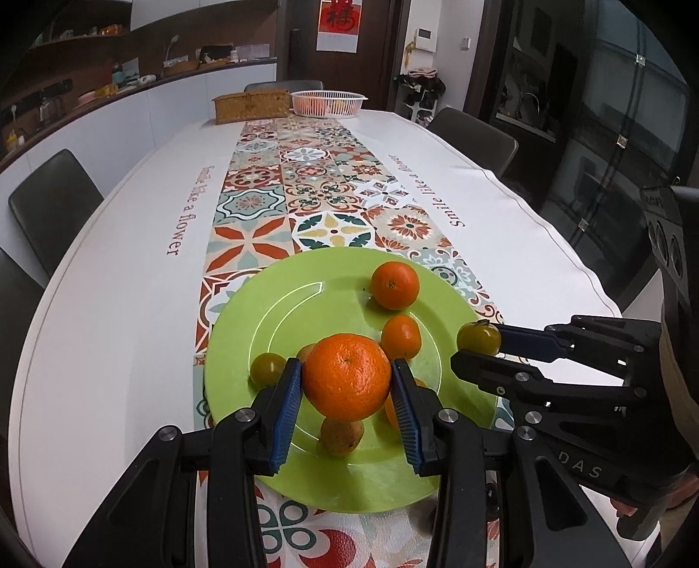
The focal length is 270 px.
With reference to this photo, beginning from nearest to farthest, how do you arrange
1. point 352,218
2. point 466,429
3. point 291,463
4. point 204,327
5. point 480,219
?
point 466,429 < point 291,463 < point 204,327 < point 352,218 < point 480,219

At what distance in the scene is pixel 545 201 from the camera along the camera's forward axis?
1109 mm

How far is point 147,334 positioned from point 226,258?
11.7cm

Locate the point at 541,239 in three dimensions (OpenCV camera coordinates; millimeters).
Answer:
(340, -101, 372)

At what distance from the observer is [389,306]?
218mm

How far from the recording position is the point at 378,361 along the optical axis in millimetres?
109

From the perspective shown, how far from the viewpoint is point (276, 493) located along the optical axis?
5.25 inches

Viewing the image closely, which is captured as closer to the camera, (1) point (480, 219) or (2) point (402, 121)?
(1) point (480, 219)

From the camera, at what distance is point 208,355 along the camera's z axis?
16.9cm

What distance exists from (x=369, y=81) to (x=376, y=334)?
2426 mm

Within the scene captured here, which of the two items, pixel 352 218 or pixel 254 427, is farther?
pixel 352 218

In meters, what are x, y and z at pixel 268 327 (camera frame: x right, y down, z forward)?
(-0.062, 0.024, 0.204)

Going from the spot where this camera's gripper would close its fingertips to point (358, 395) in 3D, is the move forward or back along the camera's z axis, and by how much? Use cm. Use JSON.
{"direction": "back", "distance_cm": 3.1}

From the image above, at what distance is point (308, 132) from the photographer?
0.601 metres

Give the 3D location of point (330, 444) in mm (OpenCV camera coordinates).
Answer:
(-9, 85, 139)

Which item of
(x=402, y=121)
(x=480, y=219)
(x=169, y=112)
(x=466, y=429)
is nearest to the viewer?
(x=466, y=429)

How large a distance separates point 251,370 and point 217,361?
2.9 centimetres

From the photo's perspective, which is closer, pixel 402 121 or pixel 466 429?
pixel 466 429

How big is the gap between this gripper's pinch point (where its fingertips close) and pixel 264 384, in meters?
0.064

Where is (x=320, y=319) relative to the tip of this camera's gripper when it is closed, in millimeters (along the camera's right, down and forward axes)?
(-21, -16, 88)

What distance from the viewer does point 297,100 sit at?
721 millimetres

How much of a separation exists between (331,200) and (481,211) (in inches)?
9.89

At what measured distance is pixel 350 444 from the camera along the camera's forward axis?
14.0 centimetres

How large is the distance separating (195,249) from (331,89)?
223.4 cm

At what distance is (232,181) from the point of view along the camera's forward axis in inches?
15.32

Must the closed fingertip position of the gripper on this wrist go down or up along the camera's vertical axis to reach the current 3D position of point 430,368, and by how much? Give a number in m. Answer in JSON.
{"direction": "down", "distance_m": 0.021}

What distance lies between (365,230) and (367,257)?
76mm
